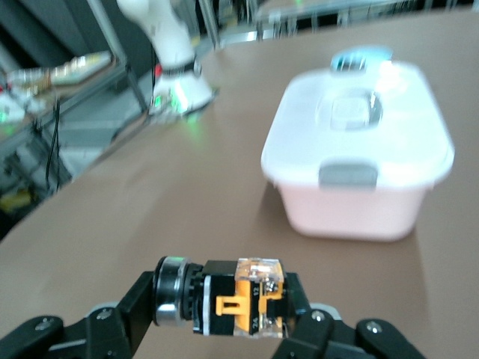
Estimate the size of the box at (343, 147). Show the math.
Physical span ≈ 23.8 cm
Endpoints: (266, 142), (453, 155)
Apparent span = sqrt((453 - 266)^2 + (155 - 142)^2) = 187 px
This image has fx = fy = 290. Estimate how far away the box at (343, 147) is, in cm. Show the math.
Distance from the camera = focal length * physical span / apparent span = 290 * 23.8 / 187 = 36.9 cm
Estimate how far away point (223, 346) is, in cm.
37.5
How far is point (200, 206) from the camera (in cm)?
59.4
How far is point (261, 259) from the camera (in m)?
0.155
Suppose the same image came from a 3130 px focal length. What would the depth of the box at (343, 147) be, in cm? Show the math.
Distance from the camera = focal length * physical span / apparent span = 3130 * 23.8 / 187 = 398.4 cm
